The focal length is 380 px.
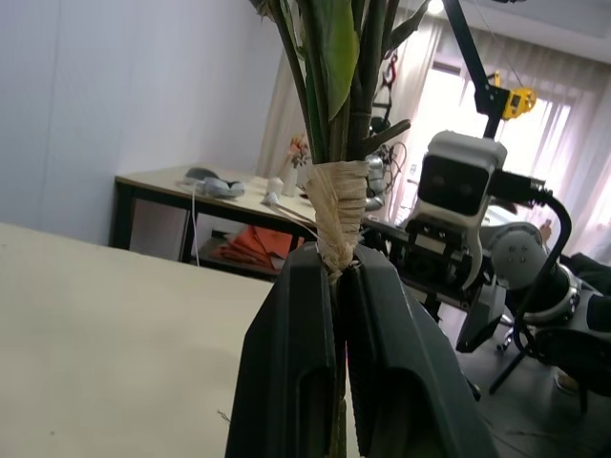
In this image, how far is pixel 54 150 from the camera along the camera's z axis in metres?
0.828

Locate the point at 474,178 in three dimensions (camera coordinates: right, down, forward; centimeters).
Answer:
(10.8, -3.3, 23.8)

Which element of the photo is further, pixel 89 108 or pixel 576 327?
pixel 89 108

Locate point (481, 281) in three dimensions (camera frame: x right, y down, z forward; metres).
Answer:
(0.115, 0.034, 0.245)

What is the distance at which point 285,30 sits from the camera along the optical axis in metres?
0.088

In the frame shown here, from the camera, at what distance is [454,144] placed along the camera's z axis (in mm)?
250

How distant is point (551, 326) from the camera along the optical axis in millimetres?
342

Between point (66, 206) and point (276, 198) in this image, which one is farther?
point (276, 198)

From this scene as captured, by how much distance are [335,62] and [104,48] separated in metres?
1.000

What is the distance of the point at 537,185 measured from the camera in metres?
0.223

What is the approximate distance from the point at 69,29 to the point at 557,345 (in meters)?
1.006

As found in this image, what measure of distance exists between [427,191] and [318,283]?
8.12 inches

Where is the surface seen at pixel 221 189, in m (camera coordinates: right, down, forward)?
(-0.256, -0.127, 1.159)

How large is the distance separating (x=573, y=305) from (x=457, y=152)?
0.671ft

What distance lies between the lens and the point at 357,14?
8.0 cm

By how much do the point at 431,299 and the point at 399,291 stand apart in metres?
0.202

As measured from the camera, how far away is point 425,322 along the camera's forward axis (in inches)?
2.63

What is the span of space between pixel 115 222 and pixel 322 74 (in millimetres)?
1153

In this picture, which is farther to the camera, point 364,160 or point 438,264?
point 438,264

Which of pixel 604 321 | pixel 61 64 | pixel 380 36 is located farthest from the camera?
pixel 61 64

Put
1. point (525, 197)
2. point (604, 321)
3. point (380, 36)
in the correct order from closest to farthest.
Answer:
point (380, 36)
point (525, 197)
point (604, 321)

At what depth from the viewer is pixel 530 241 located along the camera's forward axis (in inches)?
12.27

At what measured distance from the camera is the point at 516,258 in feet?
1.038
